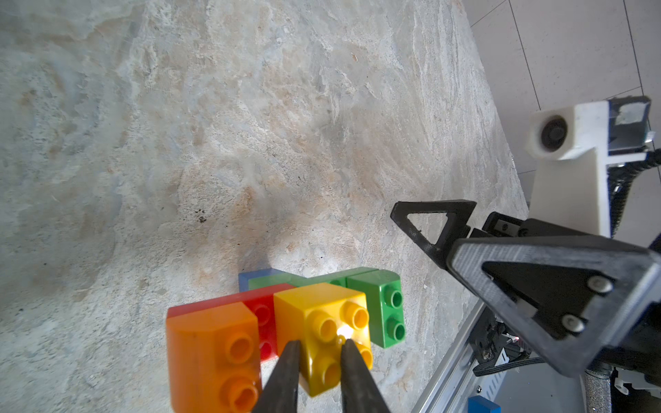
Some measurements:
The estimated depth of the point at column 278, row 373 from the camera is 2.9 in.
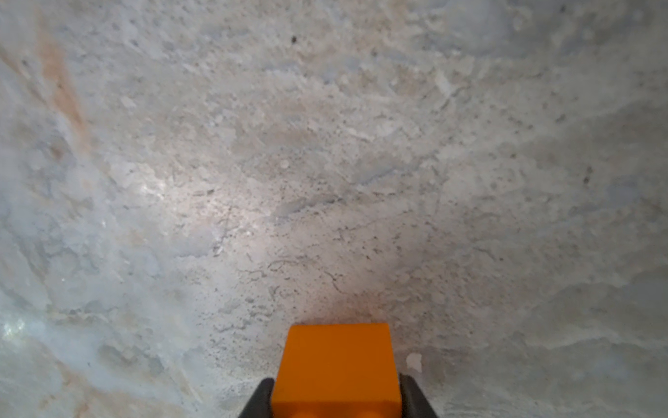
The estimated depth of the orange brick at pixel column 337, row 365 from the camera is 3.5 in.
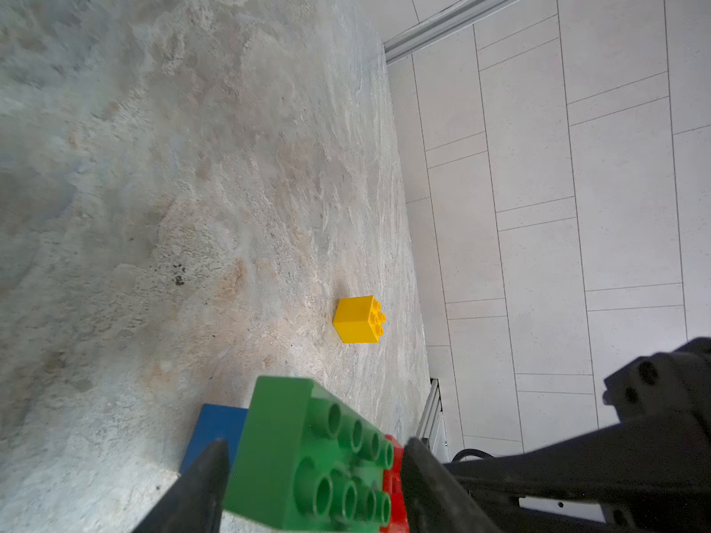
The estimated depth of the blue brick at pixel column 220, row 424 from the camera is 5.2 in.
